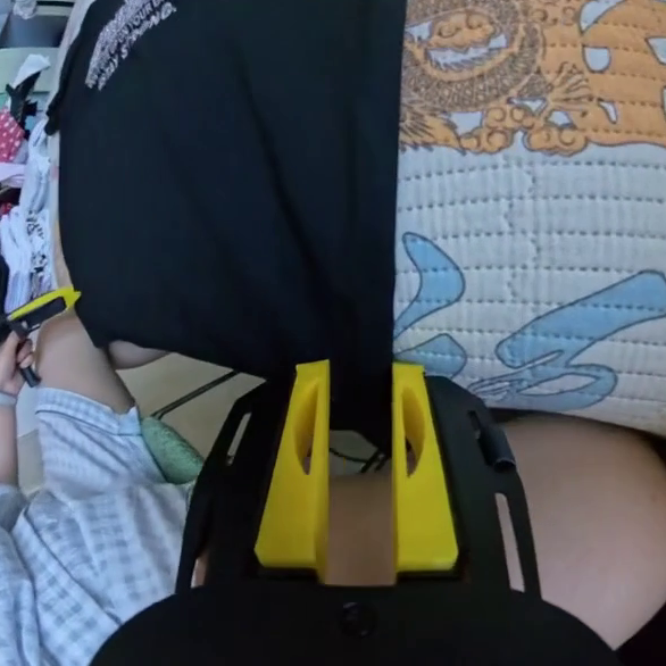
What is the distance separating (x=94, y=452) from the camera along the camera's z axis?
31.6cm

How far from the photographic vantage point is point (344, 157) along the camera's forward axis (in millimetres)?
121

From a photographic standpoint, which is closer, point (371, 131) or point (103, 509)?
point (371, 131)

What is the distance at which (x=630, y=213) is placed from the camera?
0.239ft

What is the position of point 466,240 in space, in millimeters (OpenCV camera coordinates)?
(48, -35, 109)

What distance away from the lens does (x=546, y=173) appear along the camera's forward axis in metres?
0.087

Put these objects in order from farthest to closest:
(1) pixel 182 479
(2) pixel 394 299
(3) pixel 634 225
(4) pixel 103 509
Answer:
(1) pixel 182 479 > (4) pixel 103 509 > (2) pixel 394 299 > (3) pixel 634 225

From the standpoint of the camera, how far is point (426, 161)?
0.111m

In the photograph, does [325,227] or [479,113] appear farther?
[325,227]

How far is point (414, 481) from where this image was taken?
0.226 feet

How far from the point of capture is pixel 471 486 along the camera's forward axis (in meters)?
0.066

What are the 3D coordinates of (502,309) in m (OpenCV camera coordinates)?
(0.063, -0.010, 0.108)

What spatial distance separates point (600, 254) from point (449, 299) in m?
0.059

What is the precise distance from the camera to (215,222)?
17.6cm

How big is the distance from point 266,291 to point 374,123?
0.318 ft

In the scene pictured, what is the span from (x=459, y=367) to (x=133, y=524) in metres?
0.289

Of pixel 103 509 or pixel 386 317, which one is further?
pixel 103 509

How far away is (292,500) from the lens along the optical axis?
6.7cm

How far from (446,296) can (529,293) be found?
0.105 feet

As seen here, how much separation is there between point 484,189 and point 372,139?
4.7 centimetres

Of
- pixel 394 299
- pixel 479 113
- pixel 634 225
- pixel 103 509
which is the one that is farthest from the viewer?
pixel 103 509

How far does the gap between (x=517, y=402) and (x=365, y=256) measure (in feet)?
0.304

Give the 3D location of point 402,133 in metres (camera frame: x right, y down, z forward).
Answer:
(0.026, -0.080, 0.113)
